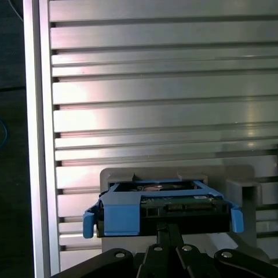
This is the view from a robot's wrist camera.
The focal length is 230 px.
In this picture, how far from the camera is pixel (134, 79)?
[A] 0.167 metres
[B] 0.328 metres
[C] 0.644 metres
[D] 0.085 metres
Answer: [B]
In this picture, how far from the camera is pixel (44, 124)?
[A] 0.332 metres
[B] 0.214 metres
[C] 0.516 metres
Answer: [A]
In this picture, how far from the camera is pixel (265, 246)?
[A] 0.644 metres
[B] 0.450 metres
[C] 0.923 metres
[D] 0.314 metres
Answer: [D]
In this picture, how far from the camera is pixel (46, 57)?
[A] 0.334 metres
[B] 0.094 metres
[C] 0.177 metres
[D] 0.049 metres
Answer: [A]
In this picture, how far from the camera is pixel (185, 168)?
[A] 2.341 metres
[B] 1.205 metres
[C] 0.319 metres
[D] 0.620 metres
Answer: [C]
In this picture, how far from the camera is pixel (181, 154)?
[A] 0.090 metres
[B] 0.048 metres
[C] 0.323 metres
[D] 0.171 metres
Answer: [C]
